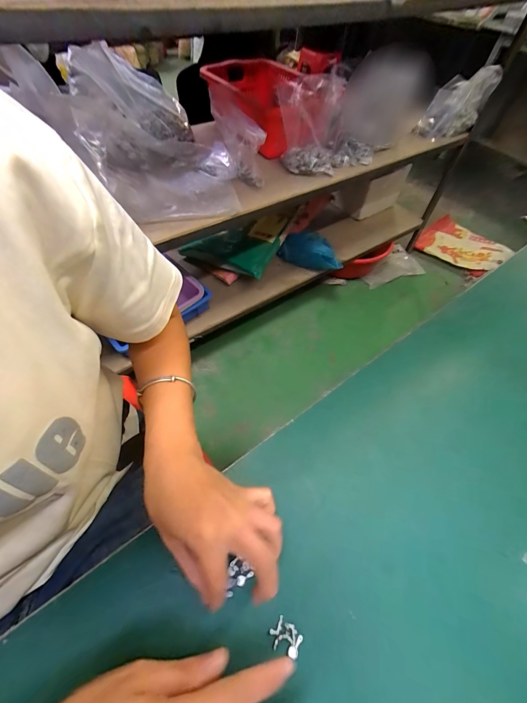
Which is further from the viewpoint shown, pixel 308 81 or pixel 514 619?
pixel 308 81

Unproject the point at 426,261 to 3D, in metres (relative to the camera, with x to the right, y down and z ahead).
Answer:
(0.881, -0.488, 1.498)

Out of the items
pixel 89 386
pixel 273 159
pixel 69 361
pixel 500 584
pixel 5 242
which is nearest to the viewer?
pixel 5 242

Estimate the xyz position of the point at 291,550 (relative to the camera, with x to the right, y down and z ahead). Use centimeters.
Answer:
(2.5, 18.0, 25.2)

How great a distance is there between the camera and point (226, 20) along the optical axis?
1.385ft

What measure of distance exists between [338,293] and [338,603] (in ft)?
4.443

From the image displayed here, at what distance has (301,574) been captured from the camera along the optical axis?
24.2 cm

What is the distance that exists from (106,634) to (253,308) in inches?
39.52

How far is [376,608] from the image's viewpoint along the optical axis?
233mm

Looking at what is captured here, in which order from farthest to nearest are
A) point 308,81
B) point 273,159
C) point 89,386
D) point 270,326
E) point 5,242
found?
point 270,326 > point 273,159 > point 308,81 > point 89,386 > point 5,242

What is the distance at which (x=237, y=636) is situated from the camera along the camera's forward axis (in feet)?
0.718

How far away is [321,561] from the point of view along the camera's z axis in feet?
0.815

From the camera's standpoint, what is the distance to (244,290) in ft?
3.754

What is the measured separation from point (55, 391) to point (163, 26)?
1.795 ft

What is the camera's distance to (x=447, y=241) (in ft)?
5.080

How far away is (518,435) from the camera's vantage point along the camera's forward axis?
1.073 feet

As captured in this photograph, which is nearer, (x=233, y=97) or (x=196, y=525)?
(x=196, y=525)

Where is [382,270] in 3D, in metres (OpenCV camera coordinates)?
(0.627, -0.431, 1.467)

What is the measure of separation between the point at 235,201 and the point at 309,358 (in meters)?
0.681

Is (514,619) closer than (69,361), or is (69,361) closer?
(69,361)

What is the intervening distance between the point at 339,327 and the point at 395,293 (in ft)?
1.202

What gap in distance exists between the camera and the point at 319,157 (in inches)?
32.61

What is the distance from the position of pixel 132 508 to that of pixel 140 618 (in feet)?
0.422
